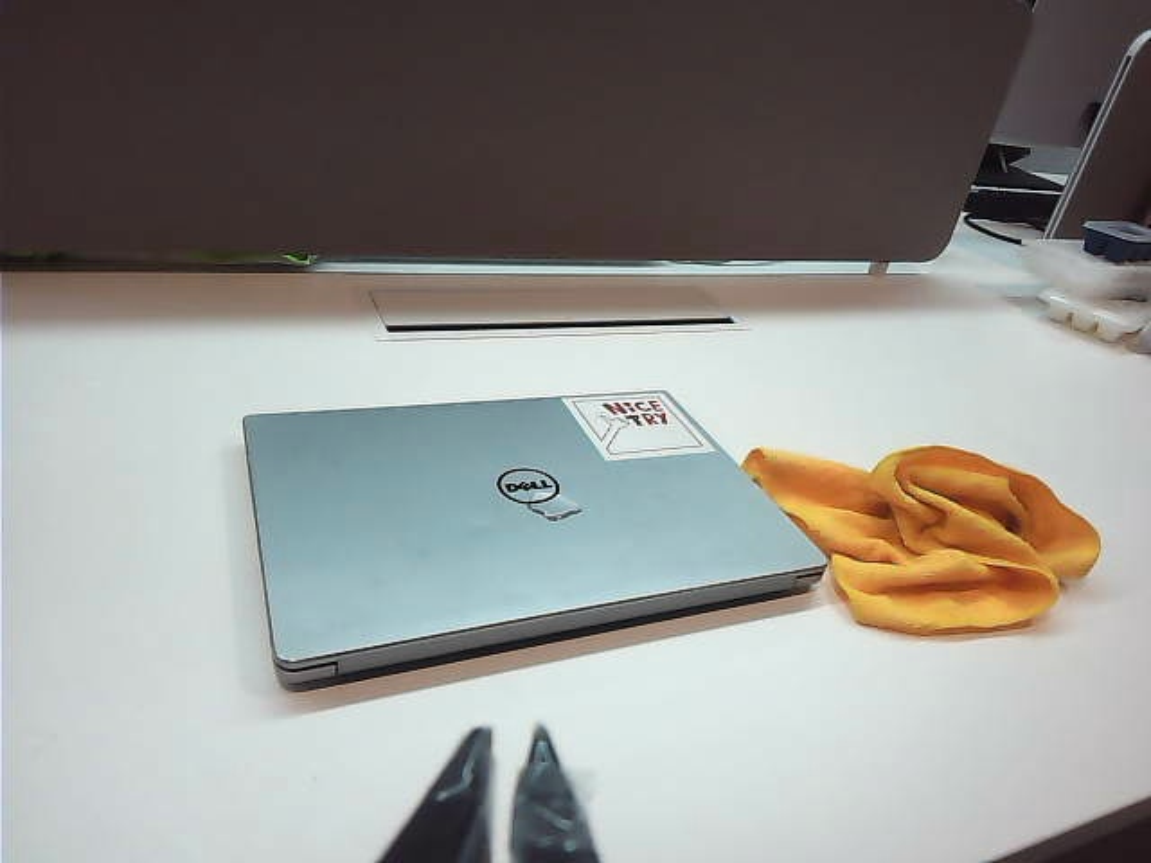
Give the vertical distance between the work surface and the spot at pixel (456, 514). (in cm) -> Its height is 2.1 centimetres.
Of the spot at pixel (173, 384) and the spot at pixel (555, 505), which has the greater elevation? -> The spot at pixel (555, 505) is higher.
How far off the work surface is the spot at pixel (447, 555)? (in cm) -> It's 2.1 centimetres up.
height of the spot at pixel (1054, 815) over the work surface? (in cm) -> It's 0.0 centimetres up.
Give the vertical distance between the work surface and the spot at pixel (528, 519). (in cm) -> Its height is 2.1 centimetres.
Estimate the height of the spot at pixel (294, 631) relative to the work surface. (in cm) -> Its height is 2.2 centimetres.
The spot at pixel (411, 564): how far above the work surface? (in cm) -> Its height is 2.1 centimetres.
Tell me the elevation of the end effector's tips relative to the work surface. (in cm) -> The drop is 24.2 centimetres.
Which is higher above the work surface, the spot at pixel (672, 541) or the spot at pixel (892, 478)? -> The spot at pixel (892, 478) is higher.
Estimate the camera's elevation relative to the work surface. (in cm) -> It's 32.4 centimetres up.
